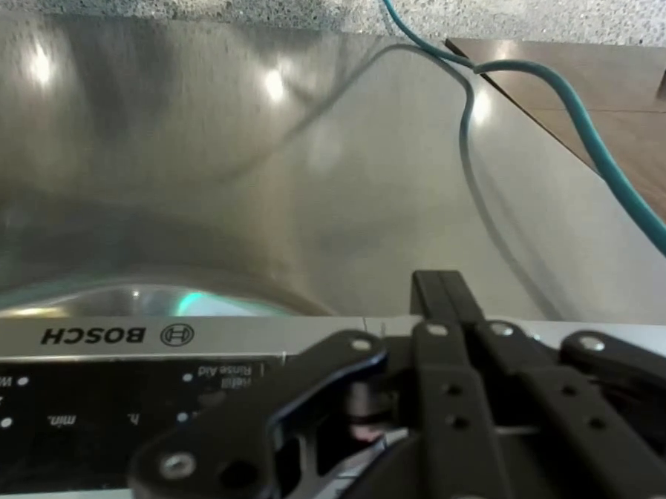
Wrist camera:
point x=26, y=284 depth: 0.244 m
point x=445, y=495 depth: 0.070 m
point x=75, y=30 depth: 0.661 m
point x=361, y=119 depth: 0.471 m
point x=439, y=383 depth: 0.099 m
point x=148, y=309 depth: 0.234 m
